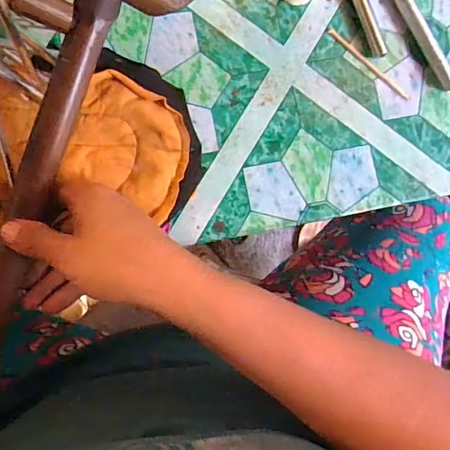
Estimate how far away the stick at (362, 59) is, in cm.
37.4
